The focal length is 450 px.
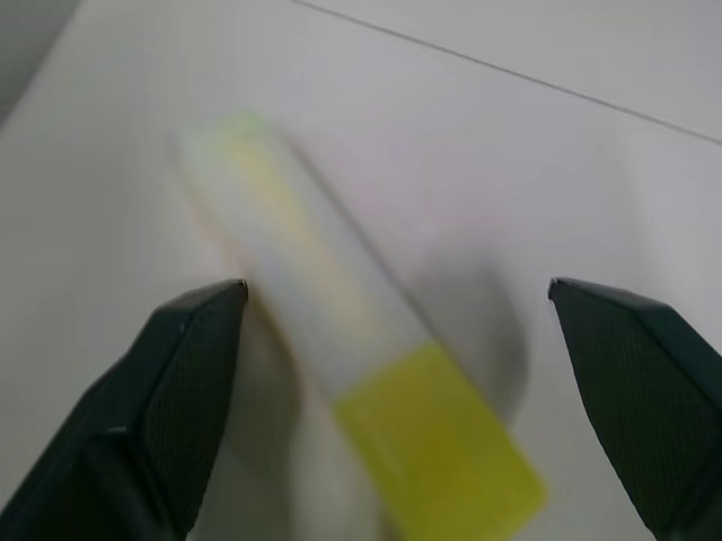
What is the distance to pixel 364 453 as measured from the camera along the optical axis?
78 mm

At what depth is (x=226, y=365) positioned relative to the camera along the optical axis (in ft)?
0.273

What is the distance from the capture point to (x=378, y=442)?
78 millimetres

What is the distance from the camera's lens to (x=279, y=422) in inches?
3.83

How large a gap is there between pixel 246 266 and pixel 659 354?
0.084 metres

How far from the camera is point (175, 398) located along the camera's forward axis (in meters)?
0.064

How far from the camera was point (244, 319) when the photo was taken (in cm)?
10.6

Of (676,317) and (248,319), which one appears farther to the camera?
(248,319)

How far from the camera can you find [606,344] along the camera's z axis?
79 millimetres

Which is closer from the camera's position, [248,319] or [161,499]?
[161,499]

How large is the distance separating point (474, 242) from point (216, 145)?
77 millimetres

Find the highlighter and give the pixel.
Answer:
[351, 339]

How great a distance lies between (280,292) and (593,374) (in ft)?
0.219

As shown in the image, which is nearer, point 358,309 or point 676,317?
point 676,317

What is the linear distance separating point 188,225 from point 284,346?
0.040m

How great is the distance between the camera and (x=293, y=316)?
0.329 feet

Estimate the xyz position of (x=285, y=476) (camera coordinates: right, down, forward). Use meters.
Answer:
(-0.015, 0.043, 0.093)

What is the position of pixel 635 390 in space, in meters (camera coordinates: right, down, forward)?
(0.045, 0.019, 0.071)
